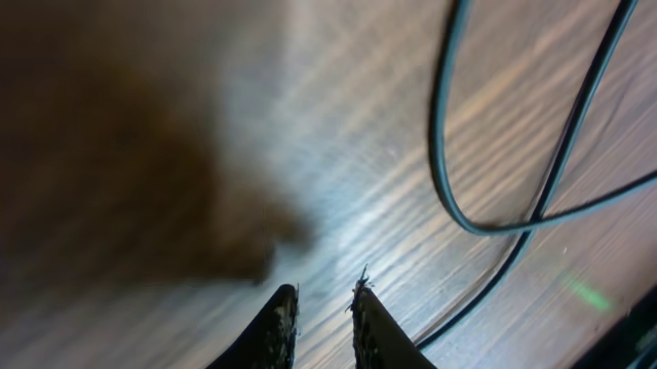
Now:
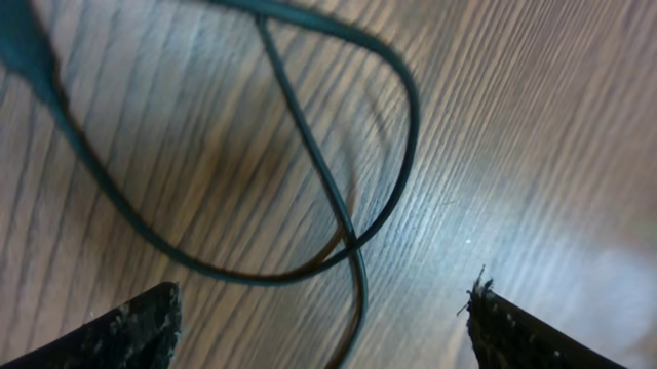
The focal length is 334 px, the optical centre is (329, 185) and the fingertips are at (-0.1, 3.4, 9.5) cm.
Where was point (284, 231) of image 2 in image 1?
[505, 179]
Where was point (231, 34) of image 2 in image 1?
out of view
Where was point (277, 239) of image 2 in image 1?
[496, 183]
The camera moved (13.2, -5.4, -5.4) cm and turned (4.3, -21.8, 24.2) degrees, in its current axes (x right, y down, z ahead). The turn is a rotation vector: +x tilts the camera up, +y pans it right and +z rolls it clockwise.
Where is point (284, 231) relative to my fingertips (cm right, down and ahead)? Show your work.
Match in image 1: (505, 179)
Lens distortion: small
Corrected for the turn = (505, 179) rotated by (-4.3, 21.8, -24.2) degrees = (692, 77)
Shift in x = 692 - 284 = 408 px
Pixels from centre = 692 - 329 = 363 px
Depth = (focal length · move right - pixels from centre · move ahead) / shift = (334 · 13.2 - 363 · (-5.4)) / 408 = (4408.8 - (-1960.2)) / 408 = 6369 / 408 = 15.6 cm
Right of the camera = (x - centre x) · depth / focal length = (284 - 329) · 15.6 / 334 = -2.1 cm
Down from the camera = (y - centre y) · depth / focal length = (231 - 185) · 15.6 / 334 = 2.1 cm
From the fingertips = (right, down, depth) - fingertips = (-2.1, 2.1, 15.6) - (-0.1, 3.4, 9.5) = (-2.0, -1.3, 6.1) cm
If I closed now, would that point be between the fingertips? no
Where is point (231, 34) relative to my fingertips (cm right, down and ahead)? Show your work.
Match in image 1: out of view, so can't triangulate
Depth ≈ 13.1 cm
Right of the camera = (x - centre x) · depth / focal length = (231 - 329) · 13.1 / 334 = -3.8 cm
Down from the camera = (y - centre y) · depth / focal length = (34 - 185) · 13.1 / 334 = -5.9 cm
From the fingertips = (right, down, depth) - fingertips = (-3.8, -5.9, 13.1) - (-0.1, 3.4, 9.5) = (-3.7, -9.3, 3.6) cm
If I closed now, would that point be between the fingertips? no
